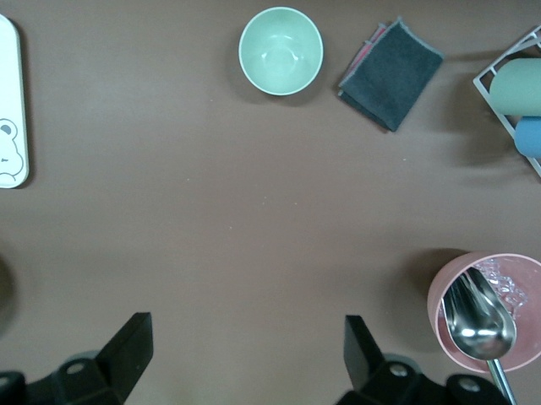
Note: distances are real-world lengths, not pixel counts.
distance pixel (35, 262) and pixel (181, 289)
258 mm

between pixel (347, 322) and pixel (265, 110) which is further from camera
pixel (265, 110)

Depth of pixel (35, 262) from the viewer?
565 mm

Does the gap between the lens and pixel (113, 186) exceed 300 mm? Return a boolean.
true

